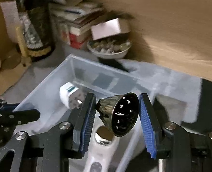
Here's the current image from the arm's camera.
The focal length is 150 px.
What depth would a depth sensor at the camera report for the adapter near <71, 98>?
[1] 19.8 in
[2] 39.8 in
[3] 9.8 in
[3] 9.8 in
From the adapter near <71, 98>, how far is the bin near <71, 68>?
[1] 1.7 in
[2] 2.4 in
[2] 2.4 in
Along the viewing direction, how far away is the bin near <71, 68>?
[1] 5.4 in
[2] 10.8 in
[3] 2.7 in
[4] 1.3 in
[2] 10.8 in
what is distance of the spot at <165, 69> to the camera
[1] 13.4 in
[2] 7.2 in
[1] 13.4 in
